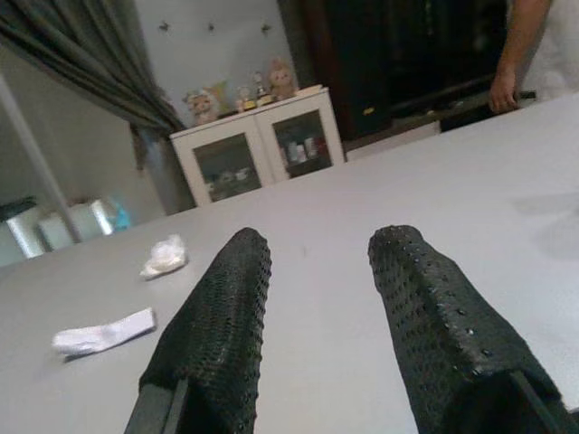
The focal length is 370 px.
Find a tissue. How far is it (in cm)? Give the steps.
Pixel: (164, 257)
Opposite edges: (141, 270), (185, 246)
Size in pixels = √((185 - 141)² + (270 - 246)²) = 50 px
Real size ≈ 6.5 cm
Distance from the camera = focal length × real size / size in pixels = 370 × 6.5 / 50 = 48.1 cm
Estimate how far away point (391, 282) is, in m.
0.090
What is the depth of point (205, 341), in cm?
6.1
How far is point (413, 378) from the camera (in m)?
0.075
